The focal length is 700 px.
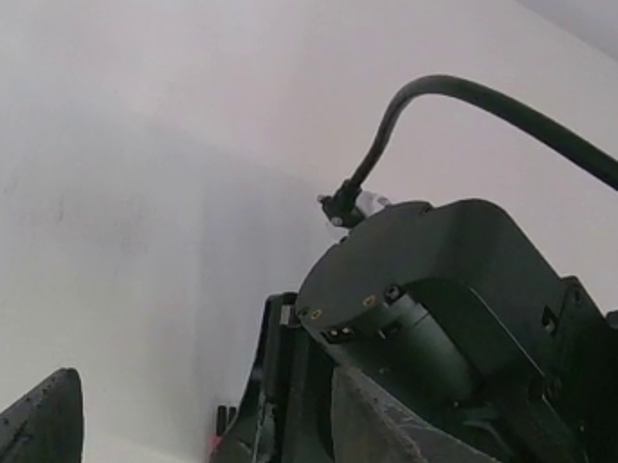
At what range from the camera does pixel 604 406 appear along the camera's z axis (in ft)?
0.724

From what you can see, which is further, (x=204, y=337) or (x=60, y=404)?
(x=204, y=337)

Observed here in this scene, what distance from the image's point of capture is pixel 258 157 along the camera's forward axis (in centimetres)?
51.5

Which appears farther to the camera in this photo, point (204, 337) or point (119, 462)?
point (204, 337)

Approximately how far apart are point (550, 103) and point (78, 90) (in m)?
0.496

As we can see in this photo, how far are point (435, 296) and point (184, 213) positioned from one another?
0.285m

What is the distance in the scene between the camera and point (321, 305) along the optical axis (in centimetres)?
22.5

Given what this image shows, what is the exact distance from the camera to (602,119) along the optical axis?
2.619ft

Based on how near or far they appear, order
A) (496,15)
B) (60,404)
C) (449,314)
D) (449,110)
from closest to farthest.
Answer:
(60,404) → (449,314) → (449,110) → (496,15)

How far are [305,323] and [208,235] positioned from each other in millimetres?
247

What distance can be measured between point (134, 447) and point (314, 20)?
395mm

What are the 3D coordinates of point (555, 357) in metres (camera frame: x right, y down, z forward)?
(0.070, 0.037, 0.208)

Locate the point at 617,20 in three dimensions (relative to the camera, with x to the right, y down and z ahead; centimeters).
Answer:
(33.2, -22.8, 83.8)

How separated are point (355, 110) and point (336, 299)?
391 millimetres

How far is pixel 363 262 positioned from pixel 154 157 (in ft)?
0.891

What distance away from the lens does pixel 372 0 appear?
67.1cm

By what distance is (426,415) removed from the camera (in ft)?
0.719

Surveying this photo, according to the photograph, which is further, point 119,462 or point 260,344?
point 119,462

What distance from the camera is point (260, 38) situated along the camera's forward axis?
22.47 inches

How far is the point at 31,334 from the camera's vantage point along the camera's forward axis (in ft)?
1.206

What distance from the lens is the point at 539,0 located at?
0.818 meters

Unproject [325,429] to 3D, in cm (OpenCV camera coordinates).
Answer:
(0.7, 8.8, 30.7)

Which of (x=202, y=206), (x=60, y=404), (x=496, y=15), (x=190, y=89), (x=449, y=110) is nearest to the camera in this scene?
(x=60, y=404)
